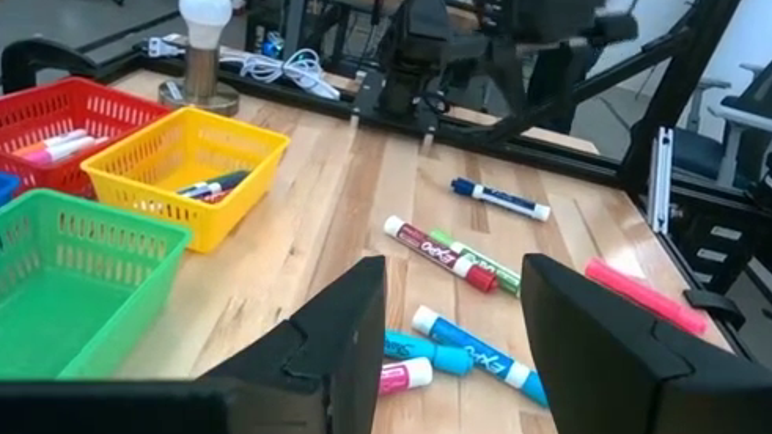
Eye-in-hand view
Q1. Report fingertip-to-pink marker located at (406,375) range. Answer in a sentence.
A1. Distance from the claw tips to the pink marker located at (406,375) is estimated at 25.2 centimetres.

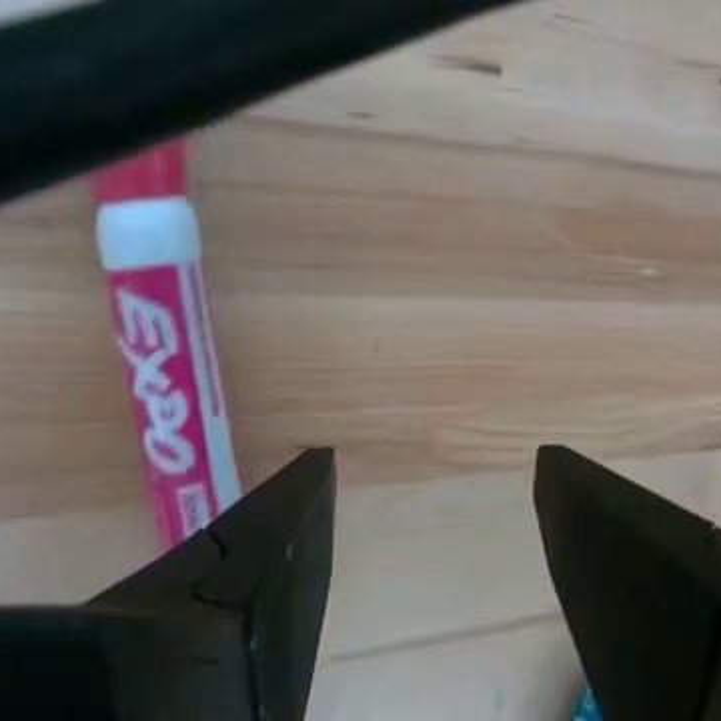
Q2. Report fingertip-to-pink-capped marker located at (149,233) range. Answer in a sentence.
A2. Distance from the claw tips to the pink-capped marker located at (149,233) is estimated at 6.6 centimetres.

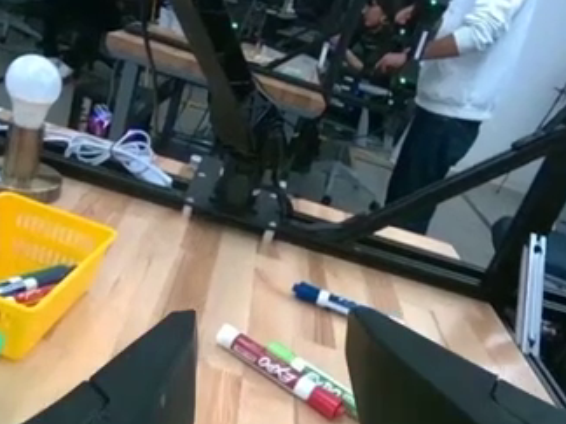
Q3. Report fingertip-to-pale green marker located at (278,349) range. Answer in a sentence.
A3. Distance from the claw tips to the pale green marker located at (278,349) is estimated at 38.9 centimetres.

